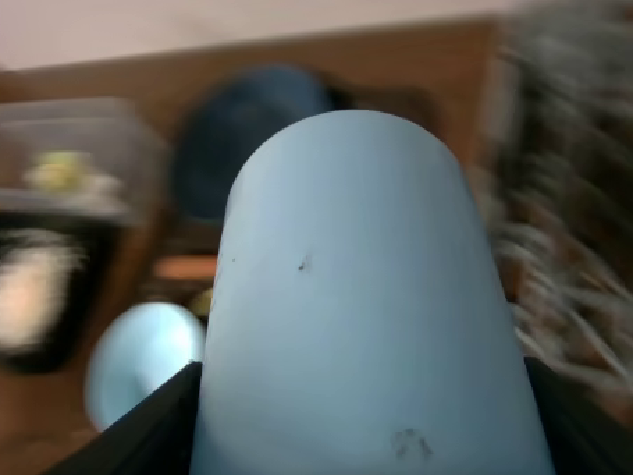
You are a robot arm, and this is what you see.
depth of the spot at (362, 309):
74 mm
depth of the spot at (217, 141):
550 mm
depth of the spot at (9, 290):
635 mm
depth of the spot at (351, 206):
88 mm
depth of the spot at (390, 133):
105 mm
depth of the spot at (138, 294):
529 mm
